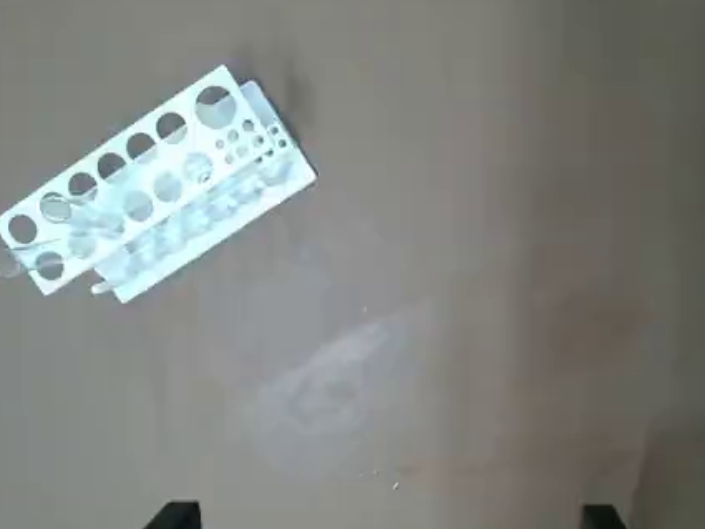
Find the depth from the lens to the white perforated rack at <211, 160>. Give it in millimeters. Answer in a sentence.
It's 484 millimetres away.

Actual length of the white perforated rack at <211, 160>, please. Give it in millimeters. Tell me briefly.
239 millimetres or so.

